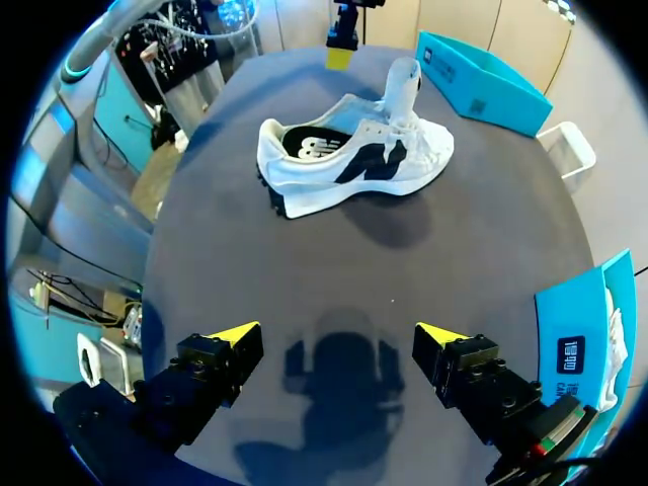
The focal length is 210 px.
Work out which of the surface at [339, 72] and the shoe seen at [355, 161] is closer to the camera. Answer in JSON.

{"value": "shoe seen at [355, 161]"}

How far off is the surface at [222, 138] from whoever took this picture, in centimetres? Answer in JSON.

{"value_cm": 36.0}

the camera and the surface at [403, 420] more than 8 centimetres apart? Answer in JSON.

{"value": true}

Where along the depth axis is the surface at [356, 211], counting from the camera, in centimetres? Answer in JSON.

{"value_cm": 28.1}

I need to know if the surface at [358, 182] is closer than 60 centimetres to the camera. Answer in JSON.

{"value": true}

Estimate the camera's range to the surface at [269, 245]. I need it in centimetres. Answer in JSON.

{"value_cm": 26.9}

